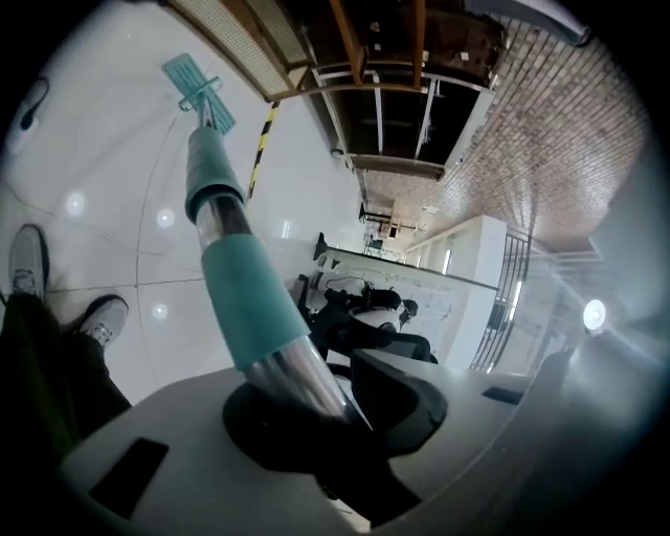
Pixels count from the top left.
Q: What's nearer the camera in this picture, point x=375, y=139 or point x=371, y=194?
A: Point x=375, y=139
Q: Does point x=482, y=267 lie farther from the camera than point x=331, y=134? Reply YES or NO.
A: YES
Q: Can you tell how far point x=434, y=208 is from the camera?
A: Approx. 2.91 m
Q: Does point x=332, y=263 appear closer to the camera than point x=305, y=154 in this picture? Reply YES or NO.
A: NO
Q: What is the direct line distance between point x=375, y=139 and point x=305, y=154?
A: Approx. 0.65 m
Q: Not the pixel distance, the real one: how far is point x=371, y=194 from point x=434, y=208?
A: Approx. 1.40 m
